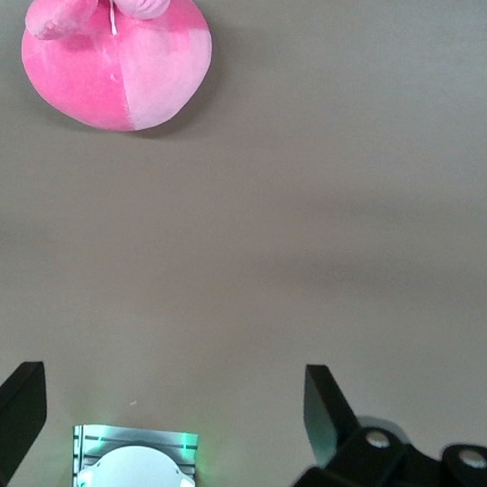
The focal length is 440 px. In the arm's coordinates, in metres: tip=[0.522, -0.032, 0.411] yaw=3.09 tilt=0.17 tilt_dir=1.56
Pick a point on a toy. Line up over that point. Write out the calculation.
Toy: at (116, 42)
Where the gripper would land: (194, 171)
Offset right in the image ≈ -0.061 m
Offset up in the image ≈ 0.140 m
Image right, in the arm's axes = (cos(yaw), sin(yaw)) = (cos(3.09), sin(3.09)) = (-0.999, 0.052)
Image up, in the arm's axes = (-sin(yaw), cos(yaw)) = (-0.052, -0.999)
Move = offset right * image right + offset up * image up = -0.061 * (-0.999, 0.052) + 0.140 * (-0.052, -0.999) = (0.054, -0.143) m
Goal = tip + move = (0.522, -0.032) + (0.054, -0.143) = (0.576, -0.175) m
Distance to move = sqrt(0.054^2 + (-0.143)^2) = 0.153 m
Lined up to begin with (within 0.02 m)? 0.153 >= 0.02, so no
